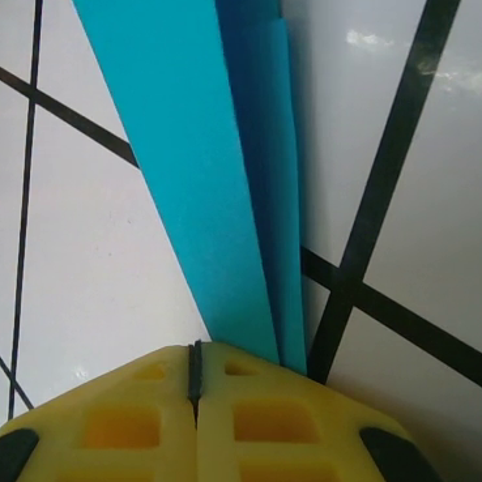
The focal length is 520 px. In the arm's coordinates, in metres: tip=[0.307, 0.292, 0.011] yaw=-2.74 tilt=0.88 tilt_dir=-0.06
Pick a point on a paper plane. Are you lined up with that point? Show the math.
Paper plane: pixel (175, 88)
Going straight down, the gripper lands at: (218, 365)
Error right in the picture ≈ 0.007 m, ignoring height (the point only appears left of the landing spot because of the viewpoint)
Error up in the picture ≈ 0.049 m
Picture right, in the arm's axes = (cos(yaw), sin(yaw)) = (cos(-2.74), sin(-2.74)) = (-0.920, -0.391)
Picture up, in the arm's axes = (-sin(yaw), cos(yaw)) = (0.391, -0.920)
Move = error right * picture right + error up * picture up = 0.007 * (-0.920, -0.391) + 0.049 * (0.391, -0.920) = (0.013, -0.048) m
New position = tip + move = (0.307, 0.292) + (0.013, -0.048) = (0.320, 0.244) m
Length of the move = sqrt(0.013^2 + (-0.048)^2) = 0.050 m
Lined up (within 0.02 m)? 0.050 >= 0.02, so no
